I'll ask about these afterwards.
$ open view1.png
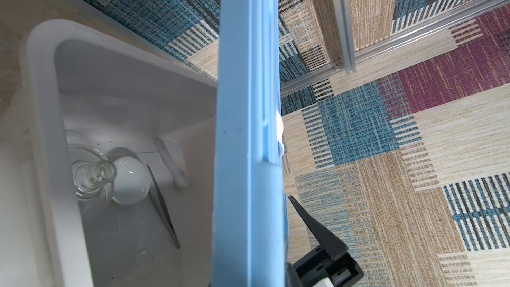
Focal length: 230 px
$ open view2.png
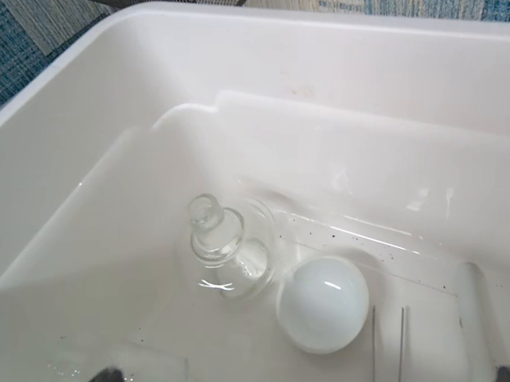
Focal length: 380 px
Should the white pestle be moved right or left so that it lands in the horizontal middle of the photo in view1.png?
Right.

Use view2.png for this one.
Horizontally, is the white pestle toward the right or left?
Right.

